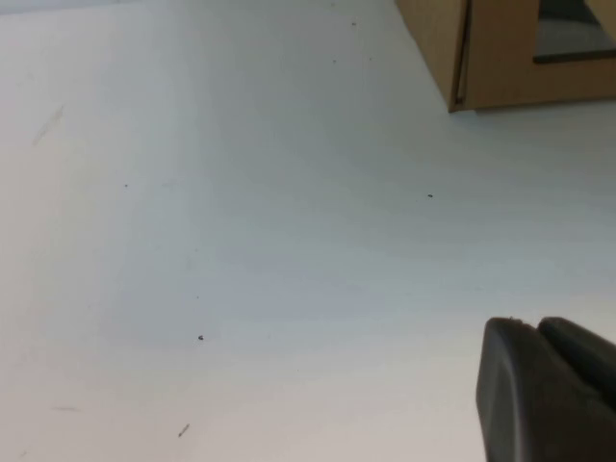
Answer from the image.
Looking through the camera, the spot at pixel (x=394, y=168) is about 16 inches away.
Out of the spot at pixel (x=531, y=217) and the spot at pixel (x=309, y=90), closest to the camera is the spot at pixel (x=531, y=217).
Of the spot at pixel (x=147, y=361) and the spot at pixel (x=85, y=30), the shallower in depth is the spot at pixel (x=147, y=361).
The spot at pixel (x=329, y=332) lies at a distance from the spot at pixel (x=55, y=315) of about 6 inches.
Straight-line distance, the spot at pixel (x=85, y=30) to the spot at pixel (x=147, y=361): 19 inches.
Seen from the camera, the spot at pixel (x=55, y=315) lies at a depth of 13 inches.
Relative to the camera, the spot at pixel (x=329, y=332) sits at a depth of 12 inches.
